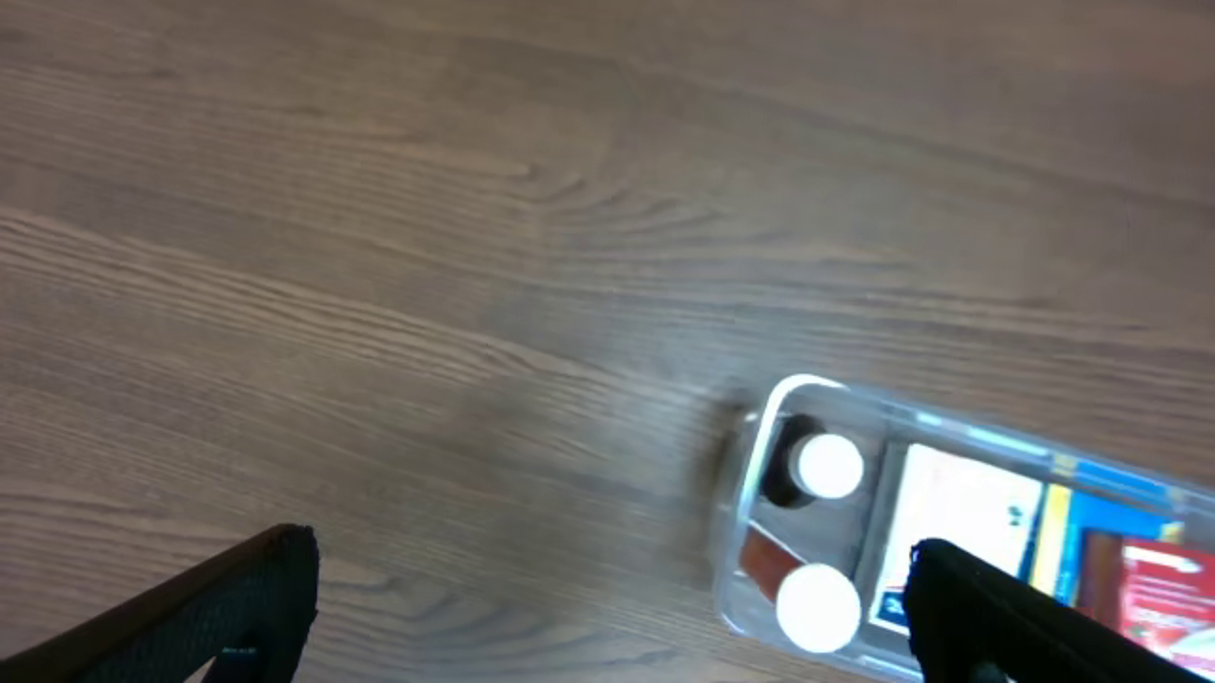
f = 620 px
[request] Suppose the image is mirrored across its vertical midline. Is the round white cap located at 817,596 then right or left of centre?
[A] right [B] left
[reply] B
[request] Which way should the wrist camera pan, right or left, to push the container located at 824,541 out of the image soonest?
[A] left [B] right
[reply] A
